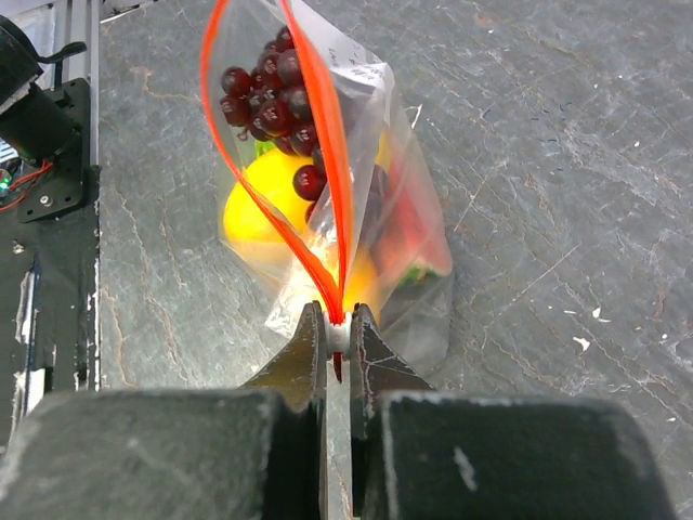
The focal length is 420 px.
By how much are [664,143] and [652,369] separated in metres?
0.192

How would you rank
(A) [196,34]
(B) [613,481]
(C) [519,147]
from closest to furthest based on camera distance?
(B) [613,481]
(C) [519,147]
(A) [196,34]

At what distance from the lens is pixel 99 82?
507 millimetres

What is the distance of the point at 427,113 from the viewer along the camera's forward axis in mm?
398

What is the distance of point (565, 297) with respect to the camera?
11.82 inches

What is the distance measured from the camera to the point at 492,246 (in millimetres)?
327

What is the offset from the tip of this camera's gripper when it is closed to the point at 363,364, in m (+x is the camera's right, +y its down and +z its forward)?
(0.005, 0.005, -0.058)

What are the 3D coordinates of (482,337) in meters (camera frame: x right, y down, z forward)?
(0.096, 0.054, 0.297)

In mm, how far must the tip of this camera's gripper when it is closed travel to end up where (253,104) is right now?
159

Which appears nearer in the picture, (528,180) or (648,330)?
(648,330)

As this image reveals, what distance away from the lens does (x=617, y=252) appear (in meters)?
0.308

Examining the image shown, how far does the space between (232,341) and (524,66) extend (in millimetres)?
370

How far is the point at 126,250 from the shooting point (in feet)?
1.260

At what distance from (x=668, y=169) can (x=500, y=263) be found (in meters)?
0.158

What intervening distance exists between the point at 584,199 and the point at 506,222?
64mm

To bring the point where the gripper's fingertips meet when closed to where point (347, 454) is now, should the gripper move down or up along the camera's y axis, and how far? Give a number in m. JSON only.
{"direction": "down", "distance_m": 0.111}

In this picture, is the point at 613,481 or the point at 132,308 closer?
the point at 613,481

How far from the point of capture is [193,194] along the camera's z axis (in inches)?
15.77

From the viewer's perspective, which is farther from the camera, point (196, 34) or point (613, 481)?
point (196, 34)

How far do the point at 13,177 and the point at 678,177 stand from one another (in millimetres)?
636

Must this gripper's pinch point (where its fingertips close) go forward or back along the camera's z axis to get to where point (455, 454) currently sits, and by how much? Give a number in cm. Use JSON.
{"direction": "back", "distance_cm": 11.8}

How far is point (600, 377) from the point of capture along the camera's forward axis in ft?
0.897

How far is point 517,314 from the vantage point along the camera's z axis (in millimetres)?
300

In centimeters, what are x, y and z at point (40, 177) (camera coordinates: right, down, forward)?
(-31.7, -8.7, 43.4)

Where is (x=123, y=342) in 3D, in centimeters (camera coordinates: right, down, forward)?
(-18.1, 6.6, 34.2)

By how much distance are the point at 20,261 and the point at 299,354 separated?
1.377 ft

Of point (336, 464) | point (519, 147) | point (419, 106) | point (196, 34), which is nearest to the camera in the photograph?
point (336, 464)
